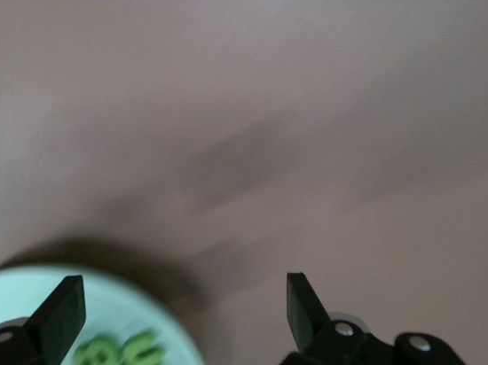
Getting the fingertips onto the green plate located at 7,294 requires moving 12.4 centimetres left, 4.2 centimetres down and 6.0 centimetres forward.
